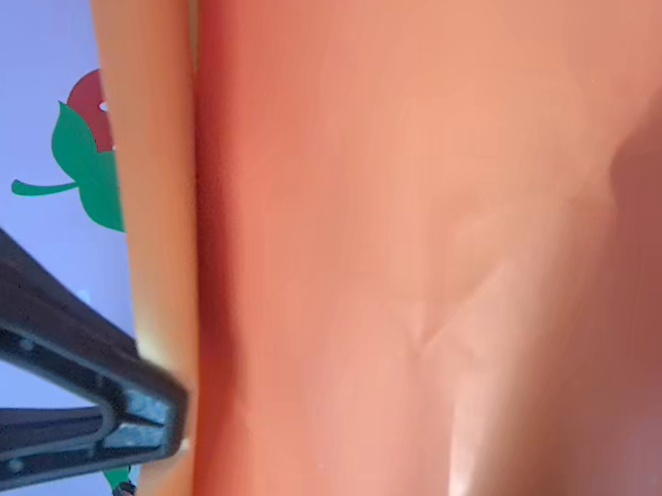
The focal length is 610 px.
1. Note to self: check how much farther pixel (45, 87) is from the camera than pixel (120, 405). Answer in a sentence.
The gap is 53.9 cm.
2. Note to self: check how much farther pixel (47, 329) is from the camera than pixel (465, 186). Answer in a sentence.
The gap is 5.8 cm.
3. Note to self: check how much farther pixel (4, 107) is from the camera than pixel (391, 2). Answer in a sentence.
The gap is 59.0 cm.
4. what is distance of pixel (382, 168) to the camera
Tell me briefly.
Roughly 7.8 cm from the viewpoint.
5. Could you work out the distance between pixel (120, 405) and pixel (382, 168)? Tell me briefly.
About 8.3 cm, straight-line.
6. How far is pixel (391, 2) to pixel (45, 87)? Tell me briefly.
Around 66.4 cm.
